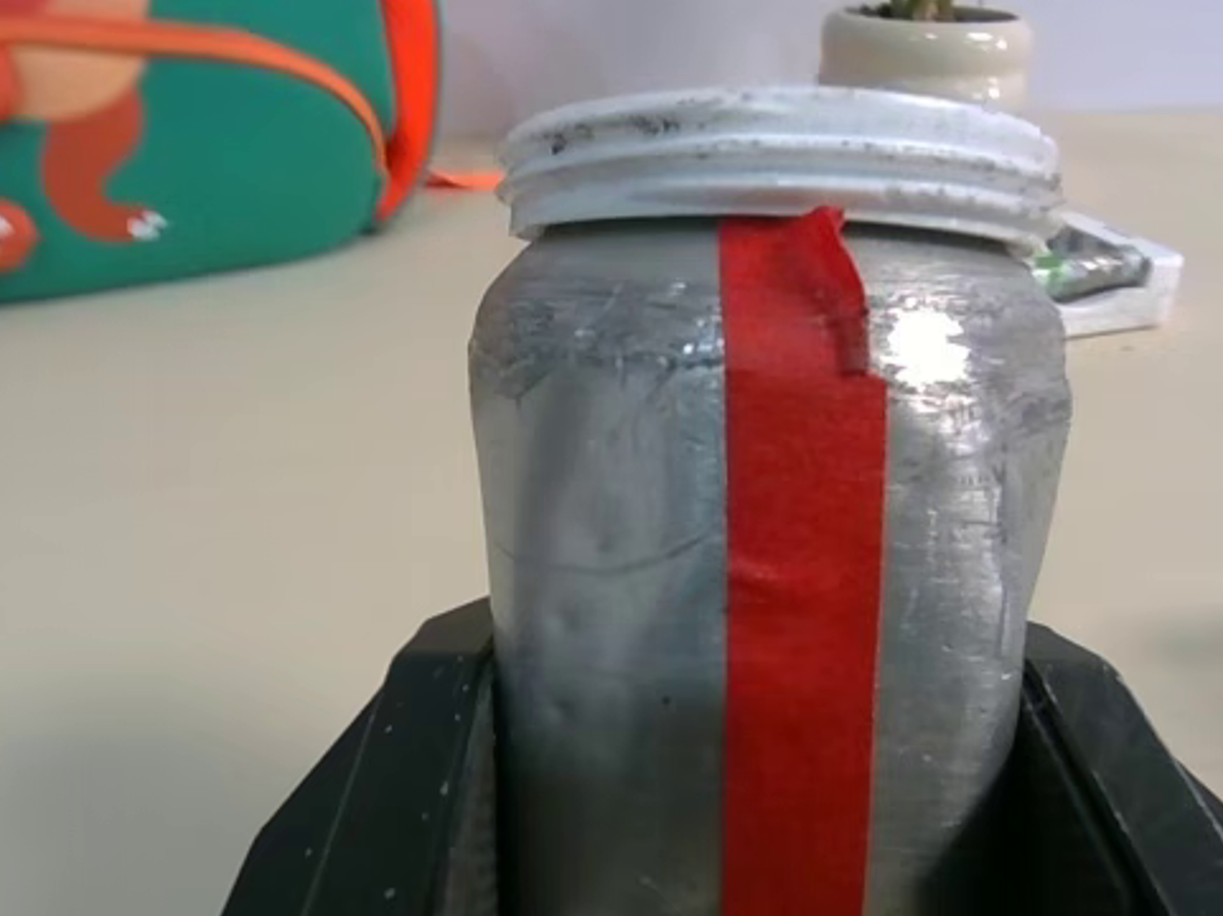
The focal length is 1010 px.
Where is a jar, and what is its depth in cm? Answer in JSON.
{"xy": [771, 642], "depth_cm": 6.3}
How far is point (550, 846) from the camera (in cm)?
7.1
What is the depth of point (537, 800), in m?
0.072
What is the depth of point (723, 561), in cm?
6.3
